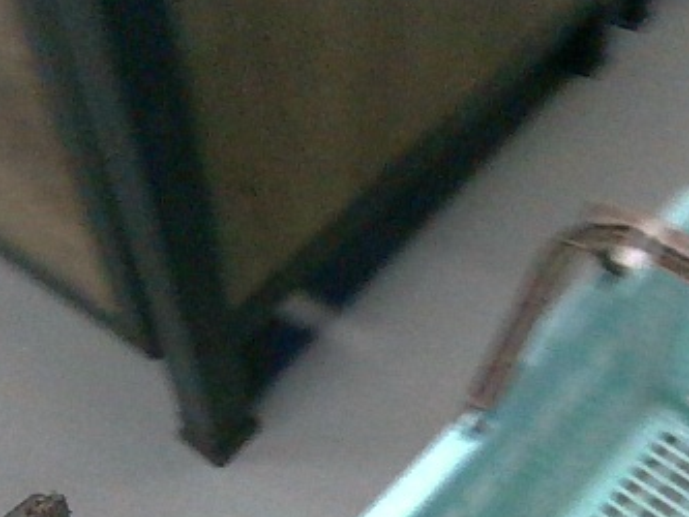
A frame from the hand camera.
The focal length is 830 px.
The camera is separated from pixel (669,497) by 22.1 in.
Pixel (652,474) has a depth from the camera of 22.6 in.
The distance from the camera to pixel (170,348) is 22.5 in.
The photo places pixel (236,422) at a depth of 25.1 in.
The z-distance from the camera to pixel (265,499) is 24.4 in.
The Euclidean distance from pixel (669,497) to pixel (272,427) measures 12.0 in.
